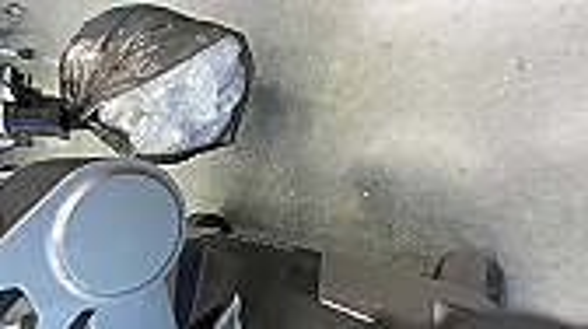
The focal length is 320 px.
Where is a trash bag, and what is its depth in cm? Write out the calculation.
Pixel: (159, 64)
Edge pixels: (63, 61), (242, 106)
Size in pixels = √((242 − 63)² + (106 − 61)²) = 185 px
Actual size ≈ 29.2 cm
Depth = focal length × actual size / size in pixels = 320 × 29.2 / 185 = 50.5 cm
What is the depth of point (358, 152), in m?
0.595
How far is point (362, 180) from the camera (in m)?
0.592
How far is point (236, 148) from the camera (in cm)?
79.4
